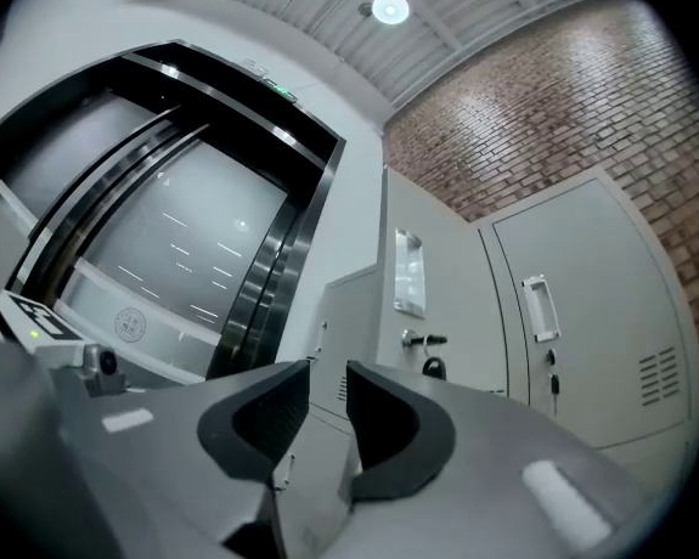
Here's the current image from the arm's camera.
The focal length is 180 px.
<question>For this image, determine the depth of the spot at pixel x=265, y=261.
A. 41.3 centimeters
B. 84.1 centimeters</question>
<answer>B.</answer>
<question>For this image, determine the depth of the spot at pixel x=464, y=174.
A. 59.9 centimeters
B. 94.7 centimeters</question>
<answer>B.</answer>
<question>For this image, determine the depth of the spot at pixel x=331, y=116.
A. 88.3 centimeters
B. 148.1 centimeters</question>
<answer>B.</answer>
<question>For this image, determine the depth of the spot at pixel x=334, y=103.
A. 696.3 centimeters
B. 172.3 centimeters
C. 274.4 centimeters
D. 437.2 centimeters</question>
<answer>B.</answer>
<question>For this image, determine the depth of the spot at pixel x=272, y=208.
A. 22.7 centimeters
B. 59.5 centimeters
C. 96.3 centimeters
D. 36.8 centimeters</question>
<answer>C.</answer>
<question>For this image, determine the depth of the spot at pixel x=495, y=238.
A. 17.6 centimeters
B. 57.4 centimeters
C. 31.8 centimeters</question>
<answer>C.</answer>
